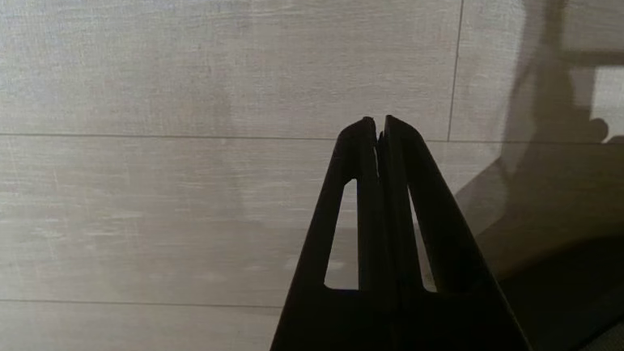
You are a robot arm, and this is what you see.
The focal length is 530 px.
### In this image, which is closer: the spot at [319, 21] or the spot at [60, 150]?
spot at [319, 21]

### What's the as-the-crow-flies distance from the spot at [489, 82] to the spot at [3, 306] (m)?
0.570

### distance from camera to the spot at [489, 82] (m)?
0.458

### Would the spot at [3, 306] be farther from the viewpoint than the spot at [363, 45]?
Yes.

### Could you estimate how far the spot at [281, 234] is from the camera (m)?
0.539

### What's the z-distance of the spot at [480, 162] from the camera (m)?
0.491

